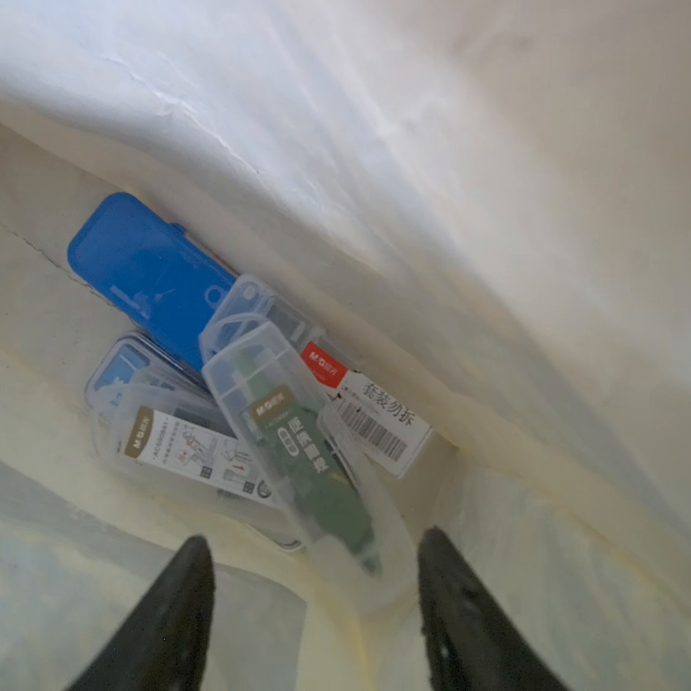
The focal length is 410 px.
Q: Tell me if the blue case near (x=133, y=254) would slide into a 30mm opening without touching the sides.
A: No
